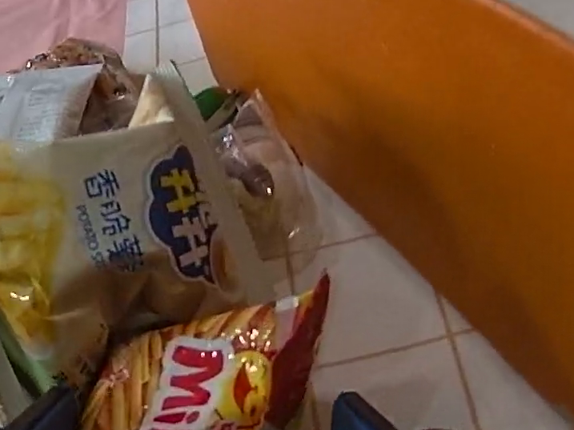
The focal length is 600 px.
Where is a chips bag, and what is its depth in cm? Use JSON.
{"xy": [190, 420], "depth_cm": 14.4}
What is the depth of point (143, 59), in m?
0.336
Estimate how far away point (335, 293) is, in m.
0.215
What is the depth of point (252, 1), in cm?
19.3
